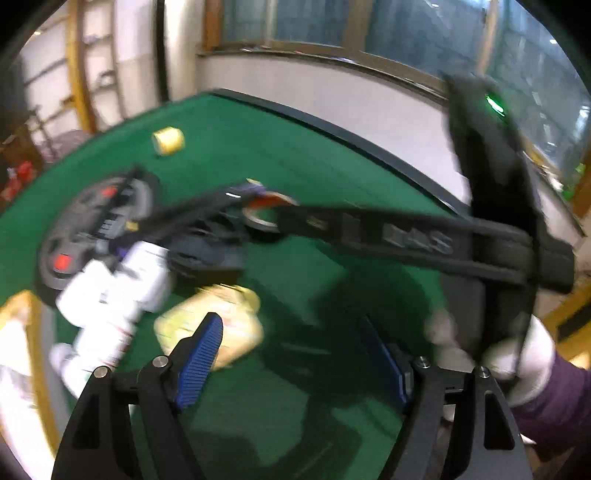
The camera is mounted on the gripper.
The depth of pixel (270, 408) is 0.130 m.
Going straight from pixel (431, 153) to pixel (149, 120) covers 1.035 m.
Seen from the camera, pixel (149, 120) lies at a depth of 0.415 m.
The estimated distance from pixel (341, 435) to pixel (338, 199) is 0.242 m.
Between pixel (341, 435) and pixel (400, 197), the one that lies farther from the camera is pixel (400, 197).
